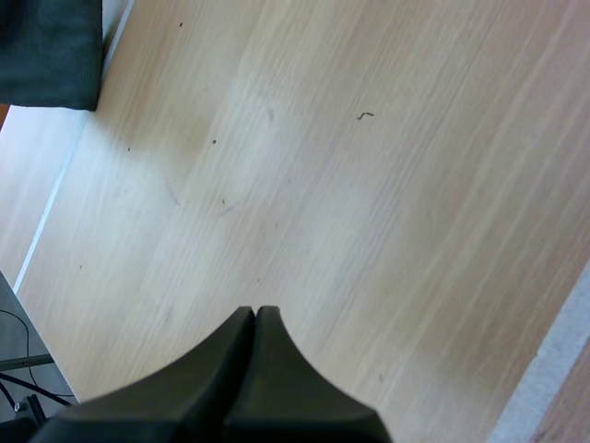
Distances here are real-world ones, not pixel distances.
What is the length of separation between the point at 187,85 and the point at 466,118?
223 mm

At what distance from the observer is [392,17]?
0.207 m

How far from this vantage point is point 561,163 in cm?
15.2

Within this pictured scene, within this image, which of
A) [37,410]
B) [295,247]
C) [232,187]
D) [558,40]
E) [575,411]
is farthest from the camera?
[37,410]

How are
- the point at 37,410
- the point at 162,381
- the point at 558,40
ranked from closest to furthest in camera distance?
the point at 162,381, the point at 558,40, the point at 37,410

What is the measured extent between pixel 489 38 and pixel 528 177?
0.245 feet

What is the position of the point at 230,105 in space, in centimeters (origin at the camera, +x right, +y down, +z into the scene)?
(-4.9, -8.9, 26.6)

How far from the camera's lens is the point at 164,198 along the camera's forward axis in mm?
290

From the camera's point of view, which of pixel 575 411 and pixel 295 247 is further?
pixel 295 247

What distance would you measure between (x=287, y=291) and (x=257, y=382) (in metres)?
0.147

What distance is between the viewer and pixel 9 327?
1.781 meters

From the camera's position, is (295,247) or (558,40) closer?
(558,40)

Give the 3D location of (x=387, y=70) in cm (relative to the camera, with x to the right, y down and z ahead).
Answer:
(5.2, -8.8, 20.3)

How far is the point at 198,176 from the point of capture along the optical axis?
0.893 feet

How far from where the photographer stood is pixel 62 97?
0.361 metres

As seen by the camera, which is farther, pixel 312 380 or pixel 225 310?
pixel 225 310

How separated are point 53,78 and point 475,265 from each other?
1.340ft

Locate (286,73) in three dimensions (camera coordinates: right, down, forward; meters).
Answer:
(-0.007, -0.104, 0.243)

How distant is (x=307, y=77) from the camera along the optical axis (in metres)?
0.233

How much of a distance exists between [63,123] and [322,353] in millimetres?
402

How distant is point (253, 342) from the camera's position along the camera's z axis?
0.097 meters

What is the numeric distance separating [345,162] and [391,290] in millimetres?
77

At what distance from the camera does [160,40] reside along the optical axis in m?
0.331
